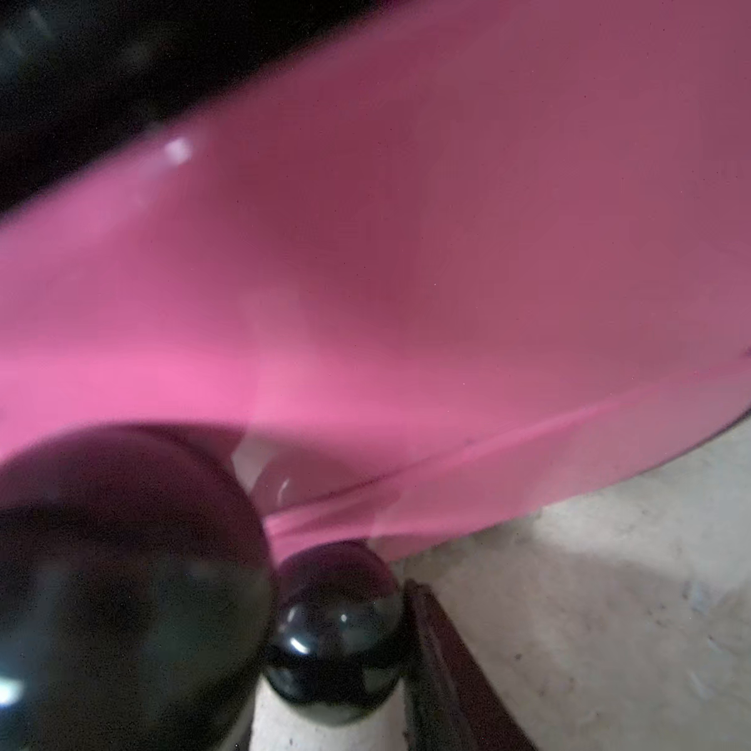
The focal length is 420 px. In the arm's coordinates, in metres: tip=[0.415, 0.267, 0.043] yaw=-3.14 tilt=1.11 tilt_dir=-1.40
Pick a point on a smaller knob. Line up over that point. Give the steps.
Smaller knob: at (335, 644)
Going straight down, the gripper lands at: (334, 612)
Error right in the image ≈ 0.005 m
Error up in the image ≈ -0.007 m
Image right, in the arm's axes = (cos(yaw), sin(yaw)) = (cos(-3.14), sin(-3.14)) = (-1.000, -0.002)
Image up, in the arm's axes = (-sin(yaw), cos(yaw)) = (0.002, -1.000)
Move = error right × image right + error up × image up = 0.005 × (-1.000, -0.002) + (-0.007) × (0.002, -1.000) = (-0.005, 0.007) m
Goal = tip + move = (0.415, 0.267) + (-0.005, 0.007) = (0.410, 0.274) m
Distance to move = √((-0.005)² + 0.007²) = 0.009 m
Lined up to begin with (within 0.02 m)? 0.009 < 0.02, so yes
